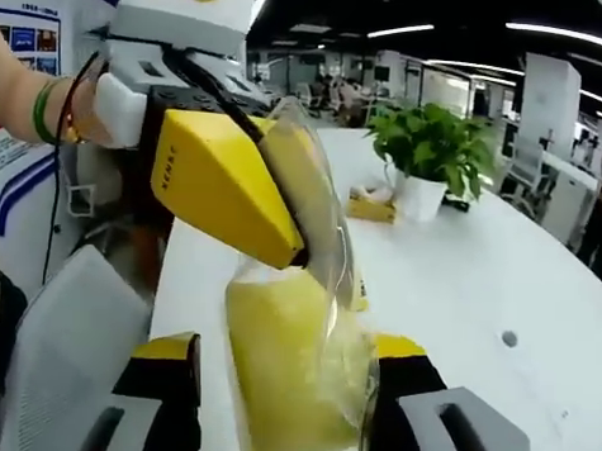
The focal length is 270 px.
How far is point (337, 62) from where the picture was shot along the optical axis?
17.185 feet

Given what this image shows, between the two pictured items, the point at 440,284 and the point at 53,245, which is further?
the point at 53,245

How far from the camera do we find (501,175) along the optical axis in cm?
297.6

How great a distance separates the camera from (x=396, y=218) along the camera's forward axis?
71.6 centimetres

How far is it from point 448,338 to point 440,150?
427 mm

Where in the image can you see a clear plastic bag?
(331, 236)

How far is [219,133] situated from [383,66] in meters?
6.12

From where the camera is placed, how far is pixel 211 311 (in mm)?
422

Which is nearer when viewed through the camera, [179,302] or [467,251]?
[179,302]

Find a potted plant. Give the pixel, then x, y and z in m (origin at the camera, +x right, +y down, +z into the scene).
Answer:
(430, 147), at (0.308, -0.180, 0.561)

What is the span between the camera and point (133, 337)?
33.7 cm

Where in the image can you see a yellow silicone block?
(283,389)

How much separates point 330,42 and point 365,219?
234.54 inches

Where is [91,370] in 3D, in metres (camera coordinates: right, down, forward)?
(-0.279, 0.204, 0.240)

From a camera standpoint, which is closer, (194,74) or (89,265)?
(194,74)

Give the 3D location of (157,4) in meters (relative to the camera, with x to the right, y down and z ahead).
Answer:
(-0.065, -0.106, 0.080)

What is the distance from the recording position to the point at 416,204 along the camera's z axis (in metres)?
0.68

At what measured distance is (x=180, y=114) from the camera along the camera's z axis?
6.2 cm

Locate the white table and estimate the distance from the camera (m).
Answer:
[480, 286], 0.476 m

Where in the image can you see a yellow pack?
(374, 208)

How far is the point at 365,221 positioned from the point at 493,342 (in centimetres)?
44.9

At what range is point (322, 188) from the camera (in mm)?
62
